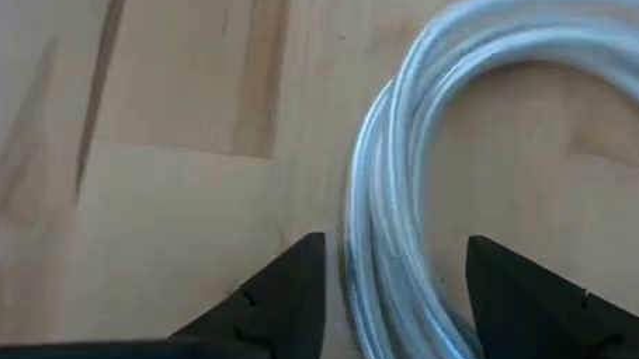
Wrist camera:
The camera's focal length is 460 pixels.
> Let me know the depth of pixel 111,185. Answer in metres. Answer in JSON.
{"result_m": 0.111}
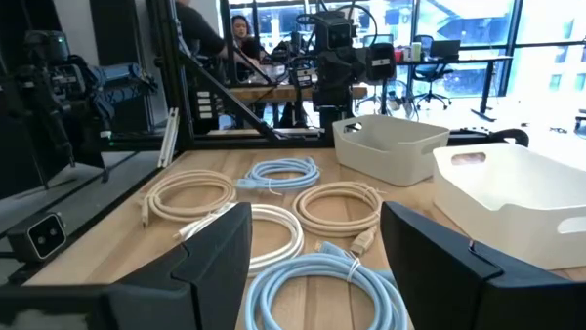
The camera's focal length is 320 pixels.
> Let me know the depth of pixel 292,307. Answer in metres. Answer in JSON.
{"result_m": 0.306}
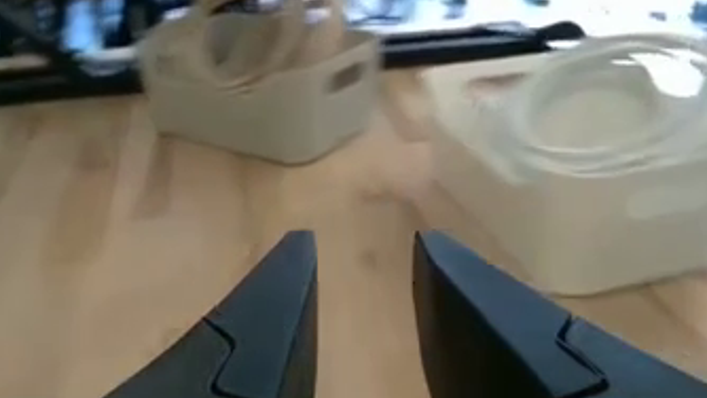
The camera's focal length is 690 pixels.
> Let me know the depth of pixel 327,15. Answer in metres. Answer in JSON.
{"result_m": 0.543}
